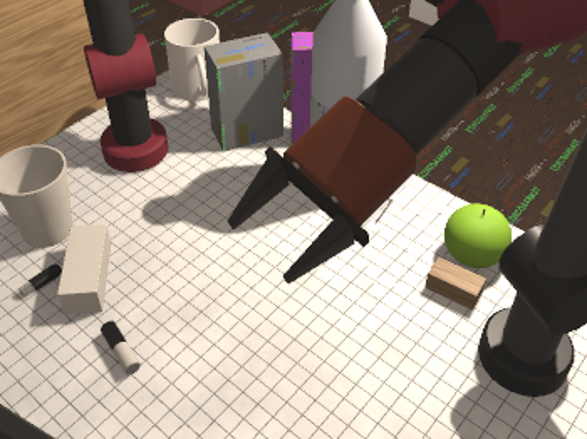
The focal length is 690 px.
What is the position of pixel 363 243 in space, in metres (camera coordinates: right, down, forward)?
(0.043, 0.014, 0.430)

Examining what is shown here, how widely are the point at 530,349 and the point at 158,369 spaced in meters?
0.390

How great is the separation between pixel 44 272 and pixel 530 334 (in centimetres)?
55.6

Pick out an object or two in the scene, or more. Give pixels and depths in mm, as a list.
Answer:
- block (84,270): 804 mm
- mug (190,57): 1035 mm
- battery (119,347): 757 mm
- cup (39,208): 817 mm

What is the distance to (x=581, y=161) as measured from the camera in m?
0.567

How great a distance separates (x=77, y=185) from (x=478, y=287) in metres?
0.553

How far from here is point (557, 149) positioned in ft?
7.116

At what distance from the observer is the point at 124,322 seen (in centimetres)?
80.2

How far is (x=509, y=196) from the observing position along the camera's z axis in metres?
2.022

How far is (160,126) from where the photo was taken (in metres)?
0.995

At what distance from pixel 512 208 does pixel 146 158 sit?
52.12 inches

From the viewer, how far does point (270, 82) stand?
3.130 feet

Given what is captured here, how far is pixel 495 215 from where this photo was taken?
82.7cm

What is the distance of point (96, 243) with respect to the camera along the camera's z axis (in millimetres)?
833

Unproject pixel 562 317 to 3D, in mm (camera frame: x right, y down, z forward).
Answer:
(246, 87, 646)
